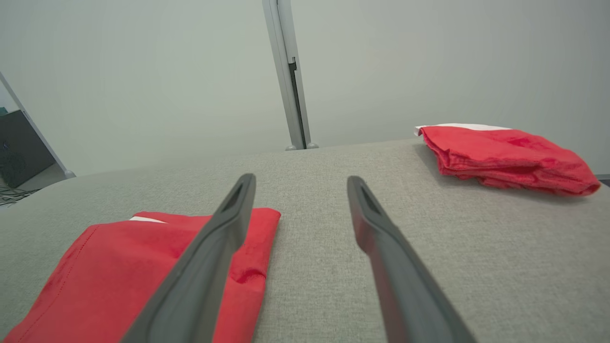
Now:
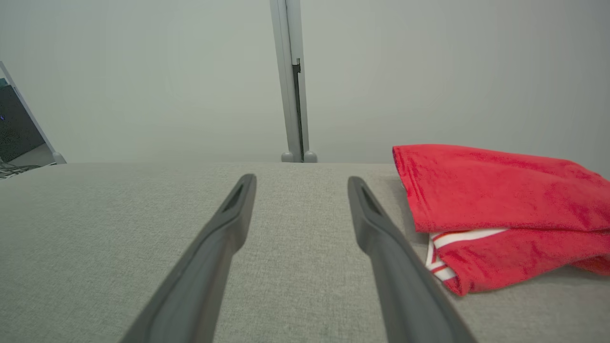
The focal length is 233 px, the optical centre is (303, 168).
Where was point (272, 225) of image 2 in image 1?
[292, 194]
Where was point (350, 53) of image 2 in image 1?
[341, 47]
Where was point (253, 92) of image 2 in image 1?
[254, 92]
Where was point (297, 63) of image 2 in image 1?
[293, 61]
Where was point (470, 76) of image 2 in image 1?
[452, 58]
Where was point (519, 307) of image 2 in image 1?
[504, 229]
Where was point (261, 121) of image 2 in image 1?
[263, 118]
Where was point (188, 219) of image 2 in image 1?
[218, 199]
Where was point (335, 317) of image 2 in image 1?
[356, 249]
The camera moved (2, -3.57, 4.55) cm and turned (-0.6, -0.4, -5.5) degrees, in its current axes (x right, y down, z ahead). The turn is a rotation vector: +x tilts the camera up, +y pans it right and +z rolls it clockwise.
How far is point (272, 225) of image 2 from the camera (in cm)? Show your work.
In image 1: (292, 194)
Lens distortion: small
Without the rotation = (292, 194) rotated by (0.6, 0.4, 5.5) degrees = (291, 190)
Disparity in y = 190 − 225 = -35 px
Pixels from centre = 190 − 168 = 22 px
Depth = (focal length × move down − pixels from centre × move ahead) ÷ disparity = (233 × (-3.57) − 22 × 4.55) ÷ (-35) = (-831.81 − 100.1) ÷ (-35) = -931.91 ÷ (-35) = 26.6 cm
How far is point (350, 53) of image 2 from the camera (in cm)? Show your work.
In image 1: (341, 47)
Lens distortion: small
Without the rotation = (341, 47) rotated by (0.6, 0.4, 5.5) degrees = (355, 48)
Disparity in x = 355 − 350 = 5 px, too small to triangulate
Estimated depth ≈ 56.7 cm
